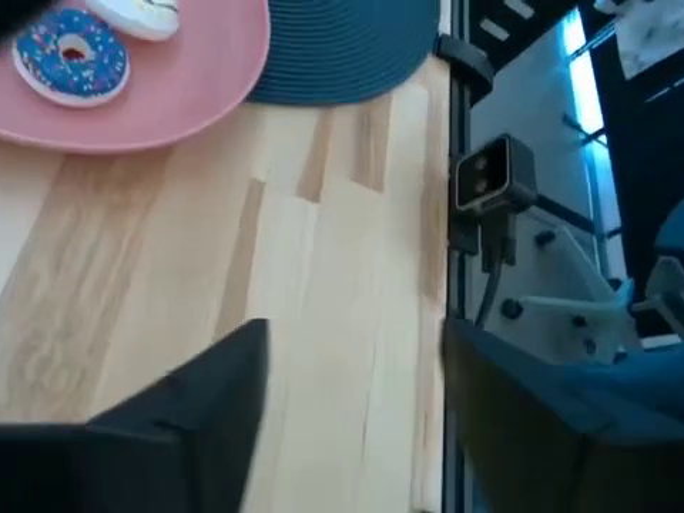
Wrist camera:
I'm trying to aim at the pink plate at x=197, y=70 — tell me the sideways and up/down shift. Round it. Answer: Left 0.08m and up 0.07m.
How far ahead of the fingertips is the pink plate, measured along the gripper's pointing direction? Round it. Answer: About 0.18m.
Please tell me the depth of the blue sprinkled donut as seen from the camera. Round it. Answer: About 0.22m.
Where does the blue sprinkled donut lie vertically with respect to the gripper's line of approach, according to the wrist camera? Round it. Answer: Up 0.07m.
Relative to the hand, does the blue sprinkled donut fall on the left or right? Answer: Left.
